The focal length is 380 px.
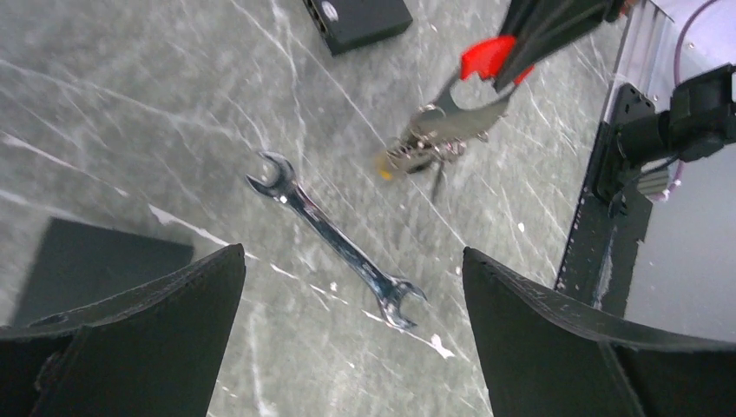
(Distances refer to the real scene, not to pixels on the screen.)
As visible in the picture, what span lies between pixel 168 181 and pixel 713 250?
30.07 inches

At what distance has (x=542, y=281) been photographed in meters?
0.453

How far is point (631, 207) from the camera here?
0.525 metres

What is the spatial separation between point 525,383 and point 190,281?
92 millimetres

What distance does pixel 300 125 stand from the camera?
1.230ft

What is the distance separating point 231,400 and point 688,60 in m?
0.857

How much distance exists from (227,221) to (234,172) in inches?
1.79

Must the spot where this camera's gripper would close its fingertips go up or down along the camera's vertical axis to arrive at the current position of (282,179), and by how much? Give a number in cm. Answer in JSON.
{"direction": "up", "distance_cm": 4.7}

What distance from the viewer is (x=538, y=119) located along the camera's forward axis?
1.615 ft

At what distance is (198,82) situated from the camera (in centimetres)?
34.6

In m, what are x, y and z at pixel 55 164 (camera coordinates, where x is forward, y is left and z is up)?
(0.297, 0.249, 0.037)

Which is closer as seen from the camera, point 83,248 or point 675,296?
point 83,248

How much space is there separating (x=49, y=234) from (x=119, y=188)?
61 millimetres

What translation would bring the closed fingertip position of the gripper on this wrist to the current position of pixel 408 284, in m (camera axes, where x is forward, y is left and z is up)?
(0.236, -0.049, -0.058)

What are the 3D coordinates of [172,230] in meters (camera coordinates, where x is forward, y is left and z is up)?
(0.319, 0.167, -0.017)

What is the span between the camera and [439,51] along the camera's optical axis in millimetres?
451

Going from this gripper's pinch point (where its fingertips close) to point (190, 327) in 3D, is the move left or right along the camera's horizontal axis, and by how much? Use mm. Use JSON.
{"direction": "left", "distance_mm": 44}

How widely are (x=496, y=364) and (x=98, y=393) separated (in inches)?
3.83

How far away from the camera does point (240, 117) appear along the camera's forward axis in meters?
0.355

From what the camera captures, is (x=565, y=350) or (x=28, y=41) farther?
(x=28, y=41)

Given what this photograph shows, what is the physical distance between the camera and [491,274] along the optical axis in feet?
0.374

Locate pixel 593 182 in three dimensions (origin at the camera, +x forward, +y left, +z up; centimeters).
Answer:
(50.9, -31.0, 3.8)

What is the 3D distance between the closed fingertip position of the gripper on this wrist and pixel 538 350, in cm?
8.1

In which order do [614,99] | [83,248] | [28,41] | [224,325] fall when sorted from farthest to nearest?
1. [614,99]
2. [28,41]
3. [83,248]
4. [224,325]

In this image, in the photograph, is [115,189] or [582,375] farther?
[115,189]

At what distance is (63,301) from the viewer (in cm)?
26.5

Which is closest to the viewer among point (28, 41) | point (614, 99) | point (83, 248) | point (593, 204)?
point (83, 248)
